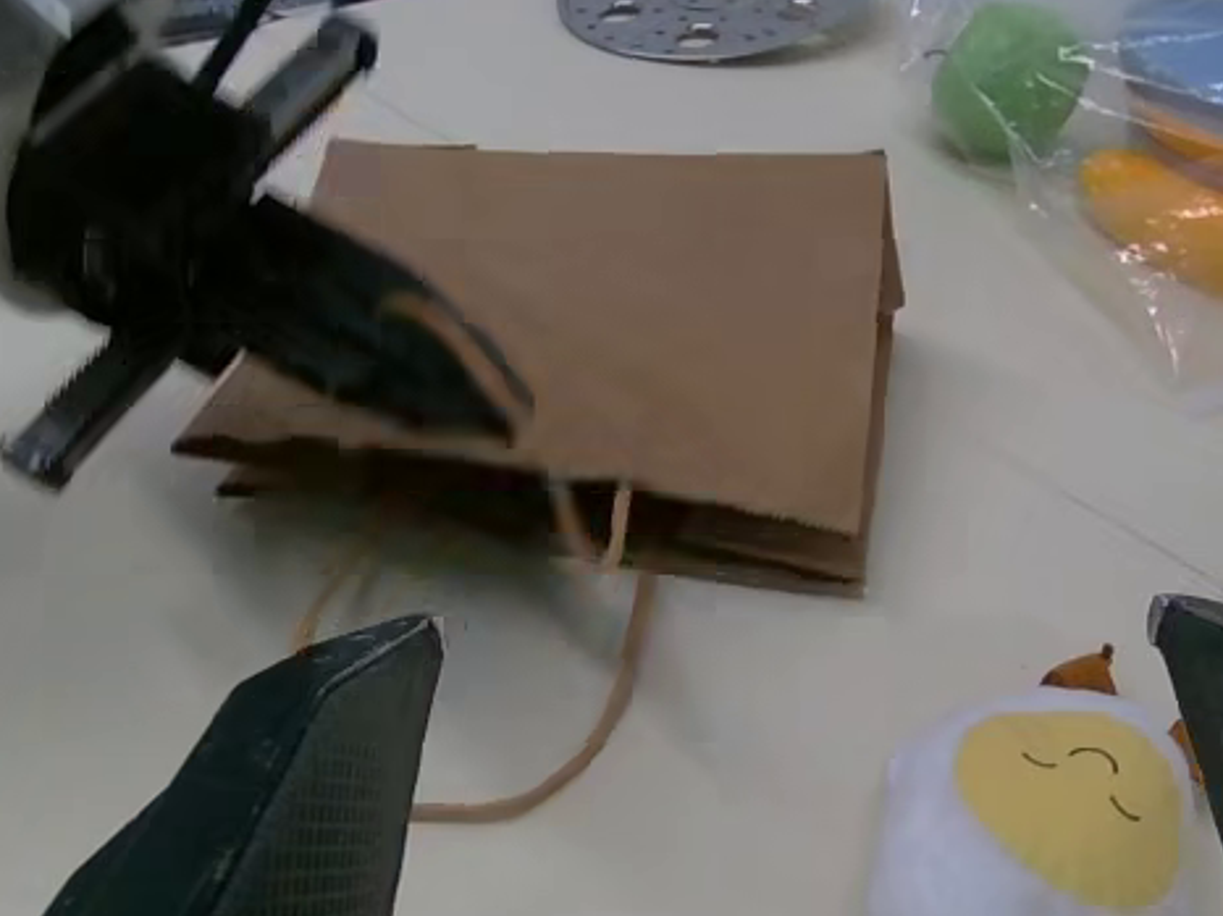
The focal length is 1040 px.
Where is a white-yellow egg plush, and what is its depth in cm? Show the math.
Location: (1027, 898)
Edge pixels: (872, 884), (1185, 890)
Size in the image = sqrt((1185 - 872)^2 + (890 - 884)^2) = 313 px
Actual size ≈ 5.8 cm
Depth = focal length * actual size / size in the image = 1040 * 5.8 / 313 = 19.3 cm
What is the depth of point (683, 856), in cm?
23.9
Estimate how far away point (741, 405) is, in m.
0.310
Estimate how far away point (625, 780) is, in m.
0.253
